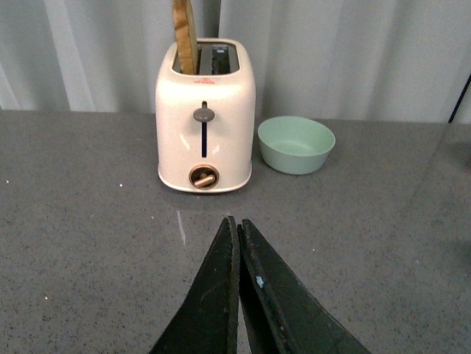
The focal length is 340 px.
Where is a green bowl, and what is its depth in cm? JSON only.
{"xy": [295, 146], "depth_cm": 59.5}
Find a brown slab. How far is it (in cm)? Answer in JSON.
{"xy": [185, 27], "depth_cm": 42.9}
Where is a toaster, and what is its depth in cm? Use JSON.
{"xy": [205, 128], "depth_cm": 41.0}
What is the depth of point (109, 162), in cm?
55.4
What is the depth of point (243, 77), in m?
0.421
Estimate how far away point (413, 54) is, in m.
0.607
